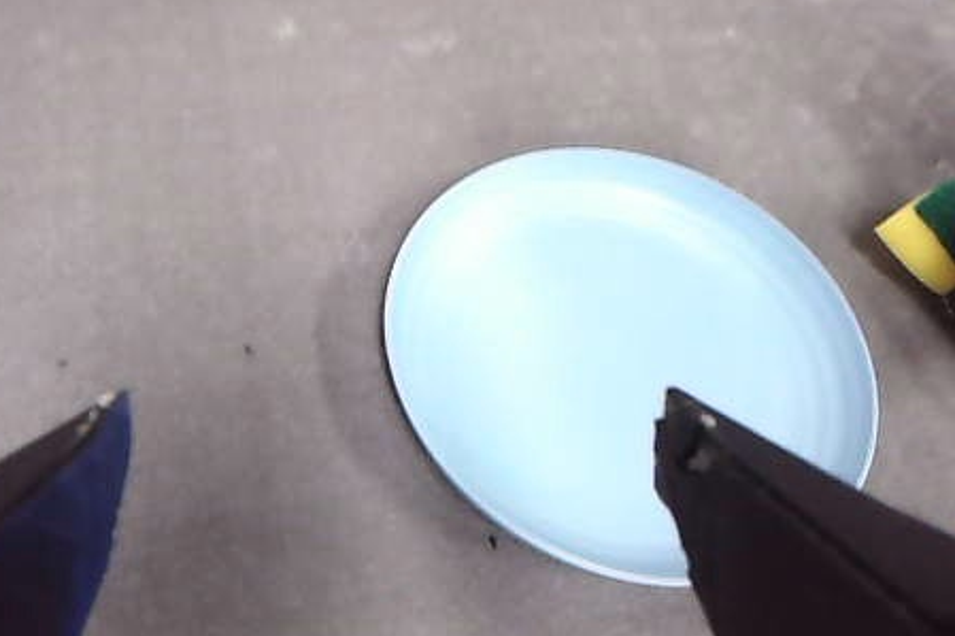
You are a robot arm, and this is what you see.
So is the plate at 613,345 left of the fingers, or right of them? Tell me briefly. Hmm, right.
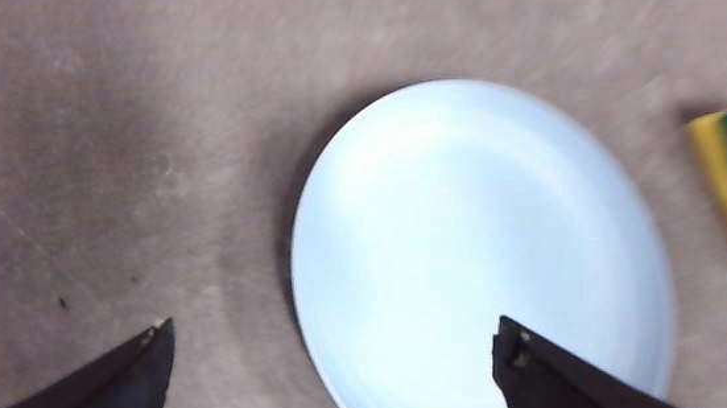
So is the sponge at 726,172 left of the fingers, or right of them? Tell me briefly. Hmm, right.
